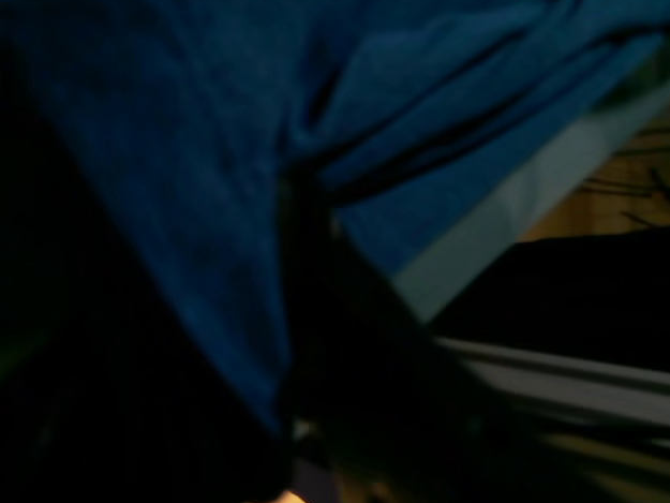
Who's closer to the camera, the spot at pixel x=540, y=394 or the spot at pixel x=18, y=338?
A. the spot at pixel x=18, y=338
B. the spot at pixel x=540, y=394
A.

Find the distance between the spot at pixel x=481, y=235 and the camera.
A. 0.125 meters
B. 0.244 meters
B.

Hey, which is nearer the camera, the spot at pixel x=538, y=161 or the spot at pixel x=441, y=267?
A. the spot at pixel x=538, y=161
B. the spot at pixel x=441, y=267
B.

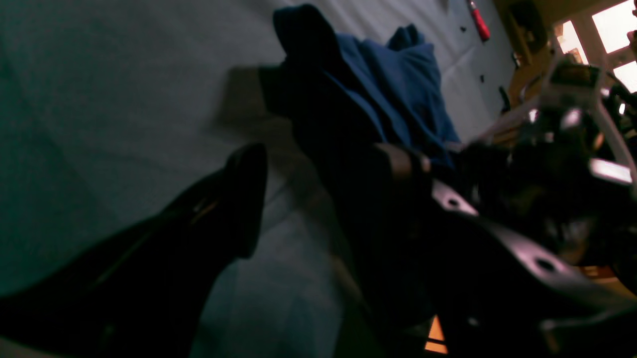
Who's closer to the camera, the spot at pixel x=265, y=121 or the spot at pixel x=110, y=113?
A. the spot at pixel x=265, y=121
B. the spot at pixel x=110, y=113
B.

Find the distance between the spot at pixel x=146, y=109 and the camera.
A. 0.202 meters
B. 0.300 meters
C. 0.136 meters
C.

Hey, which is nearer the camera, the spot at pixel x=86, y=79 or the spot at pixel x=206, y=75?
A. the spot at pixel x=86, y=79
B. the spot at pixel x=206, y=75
A.

